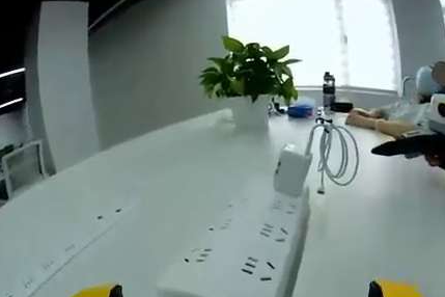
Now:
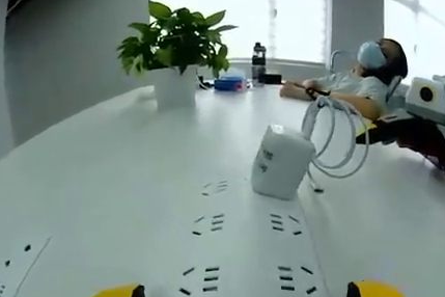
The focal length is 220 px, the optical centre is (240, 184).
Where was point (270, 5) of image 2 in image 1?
[340, 32]
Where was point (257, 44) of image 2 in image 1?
[327, 73]
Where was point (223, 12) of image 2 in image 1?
[287, 47]
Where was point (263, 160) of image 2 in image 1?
[277, 166]
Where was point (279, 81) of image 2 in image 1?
[350, 109]
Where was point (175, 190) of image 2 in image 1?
[232, 186]
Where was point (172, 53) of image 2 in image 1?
[245, 84]
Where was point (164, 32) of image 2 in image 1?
[237, 65]
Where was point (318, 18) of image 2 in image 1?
[387, 43]
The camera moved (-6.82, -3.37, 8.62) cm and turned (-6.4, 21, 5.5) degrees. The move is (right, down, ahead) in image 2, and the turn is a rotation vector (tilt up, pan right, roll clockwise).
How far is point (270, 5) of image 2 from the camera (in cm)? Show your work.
Same point in image 1: (340, 32)
Lens distortion: too large to triangulate
Depth: about 160.0 cm
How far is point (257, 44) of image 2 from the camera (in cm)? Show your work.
Same point in image 1: (327, 73)
Lens distortion: too large to triangulate
Depth: about 97.5 cm
